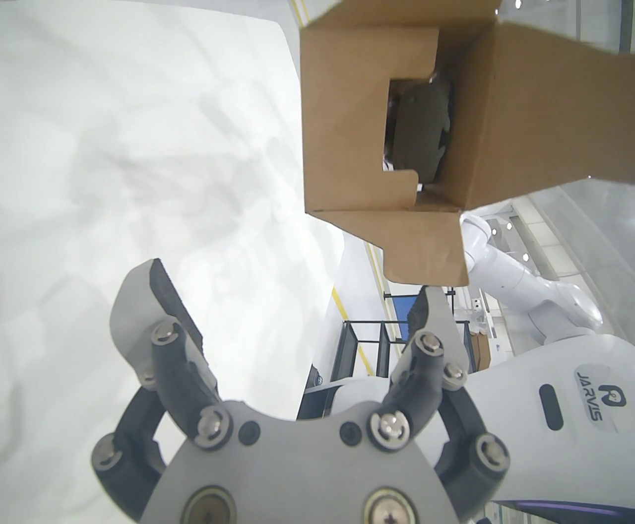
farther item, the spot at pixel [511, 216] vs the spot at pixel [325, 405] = The spot at pixel [511, 216].
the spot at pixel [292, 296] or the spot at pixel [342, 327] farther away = The spot at pixel [342, 327].
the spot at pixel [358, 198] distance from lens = 0.122 m.
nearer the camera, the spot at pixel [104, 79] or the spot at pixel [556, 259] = The spot at pixel [104, 79].
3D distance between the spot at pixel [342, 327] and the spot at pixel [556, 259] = 4.612 m.
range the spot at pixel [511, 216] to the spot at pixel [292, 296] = 6.423 m.
